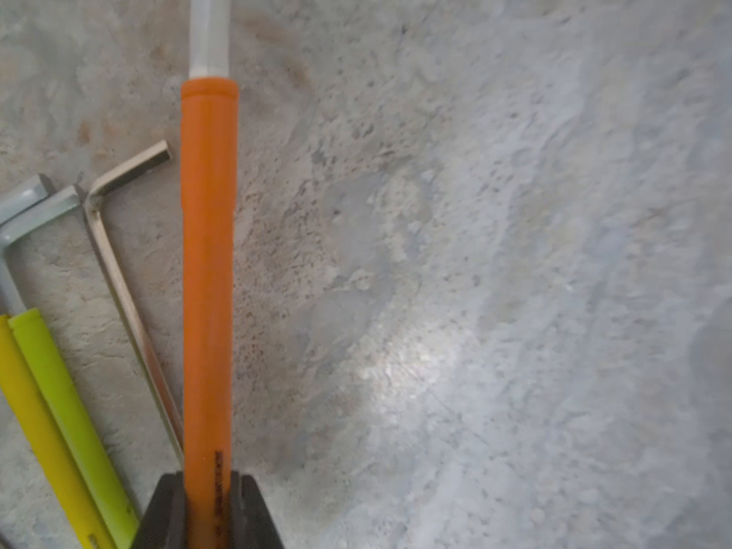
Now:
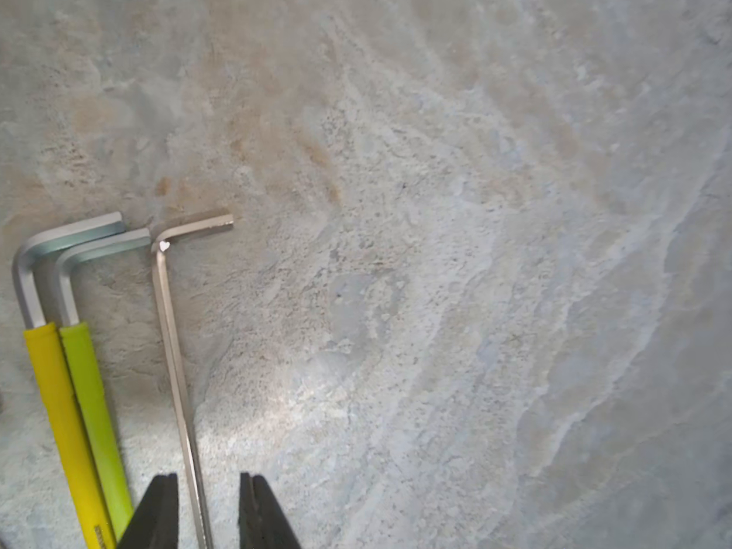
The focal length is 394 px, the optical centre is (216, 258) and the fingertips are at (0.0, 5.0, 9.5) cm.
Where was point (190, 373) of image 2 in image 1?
[164, 349]
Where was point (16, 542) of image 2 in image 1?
out of view
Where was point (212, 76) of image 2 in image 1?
out of view
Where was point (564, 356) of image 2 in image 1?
out of view
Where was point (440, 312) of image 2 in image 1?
[505, 201]
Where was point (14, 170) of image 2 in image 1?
out of view
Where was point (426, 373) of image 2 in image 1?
[498, 296]
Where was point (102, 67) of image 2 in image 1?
out of view
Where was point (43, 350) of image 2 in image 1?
out of view
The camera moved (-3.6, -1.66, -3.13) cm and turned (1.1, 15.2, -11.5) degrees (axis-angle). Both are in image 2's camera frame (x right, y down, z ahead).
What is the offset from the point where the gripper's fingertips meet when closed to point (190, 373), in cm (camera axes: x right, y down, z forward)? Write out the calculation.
In image 1: (164, 349)
Lens distortion: small
With the camera's turn undone = (164, 349) rotated by (-1.1, -15.2, 11.5) degrees = (31, 340)
Parallax in x = 31 - 190 = -159 px
Pixels from centre = 31 - 216 = -185 px
Depth = (focal length · move right - pixels from centre · move ahead) / parallax = (394 · (-3.6) - (-185) · (-3.13)) / (-159) = (-1418.4 - 579.05) / (-159) = -1997.45 / (-159) = 12.6 cm
Right of the camera ≈ -0.8 cm
Down from the camera ≈ 3.4 cm
Offset = (right, down, depth) - fingertips = (-0.8, 3.4, 12.6) - (0.0, 5.0, 9.5) = (-0.8, -1.6, 3.1) cm
If I closed now, would that point be between the fingertips? no
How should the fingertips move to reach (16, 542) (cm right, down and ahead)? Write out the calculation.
In image 1: out of view, so can't triangulate
Depth ≈ 12.9 cm
Right of the camera ≈ -6.6 cm
Down from the camera ≈ 8.7 cm
Offset = (right, down, depth) - fingertips = (-6.6, 8.7, 12.9) - (0.0, 5.0, 9.5) = (-6.6, 3.7, 3.4) cm
If I closed now, would that point be between the fingertips? no
